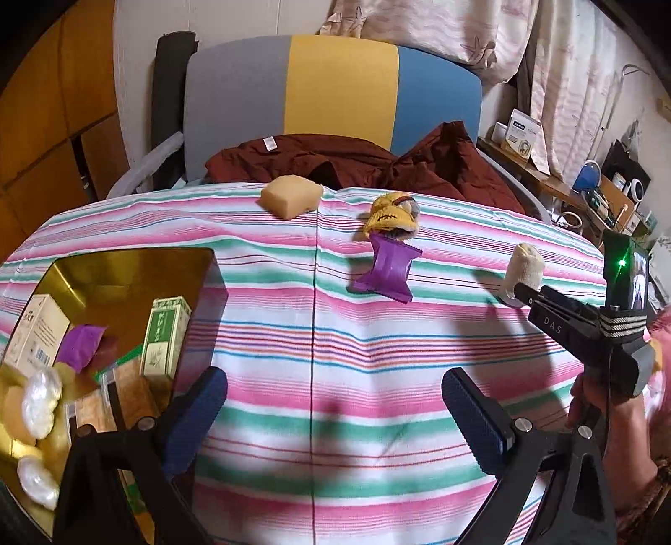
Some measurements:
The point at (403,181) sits 599 millimeters from the camera.
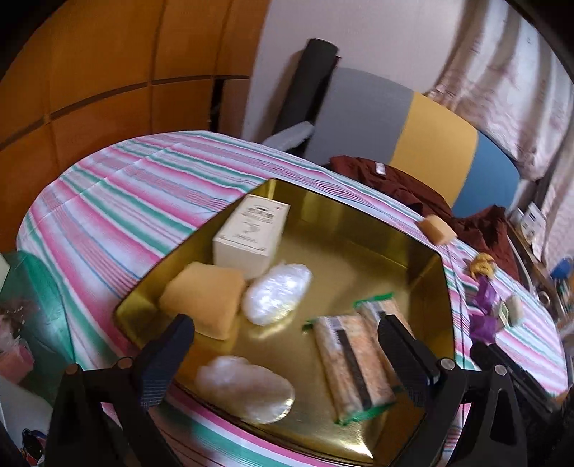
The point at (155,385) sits 62 millimeters from the camera.
